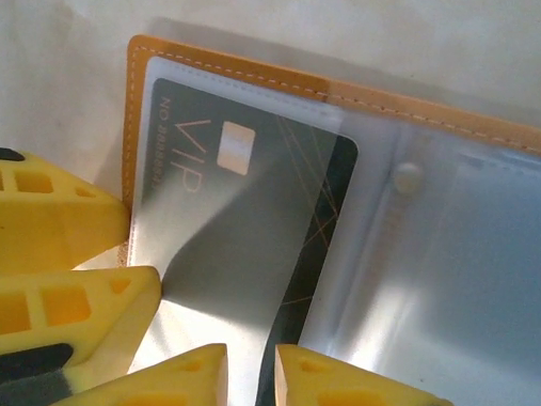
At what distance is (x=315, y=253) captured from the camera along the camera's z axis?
97 mm

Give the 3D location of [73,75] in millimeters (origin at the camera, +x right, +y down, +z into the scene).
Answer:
(-67, -43, 138)

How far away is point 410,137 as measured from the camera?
89mm

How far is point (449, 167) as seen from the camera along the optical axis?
0.087 m

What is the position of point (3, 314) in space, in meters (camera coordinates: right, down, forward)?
(-0.058, 0.024, 0.087)

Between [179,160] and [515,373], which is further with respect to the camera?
[179,160]

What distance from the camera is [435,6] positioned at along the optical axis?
8.6 centimetres

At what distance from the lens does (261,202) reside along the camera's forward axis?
0.100 metres

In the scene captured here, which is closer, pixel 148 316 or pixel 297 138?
pixel 297 138

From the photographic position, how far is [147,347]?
0.137 metres

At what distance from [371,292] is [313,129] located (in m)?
0.039

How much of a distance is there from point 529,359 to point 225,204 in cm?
7.3

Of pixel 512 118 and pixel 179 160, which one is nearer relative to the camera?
pixel 512 118

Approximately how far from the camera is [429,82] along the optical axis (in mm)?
89

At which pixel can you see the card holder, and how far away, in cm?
(261, 79), 10.0 cm

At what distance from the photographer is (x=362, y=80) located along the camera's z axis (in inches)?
3.75
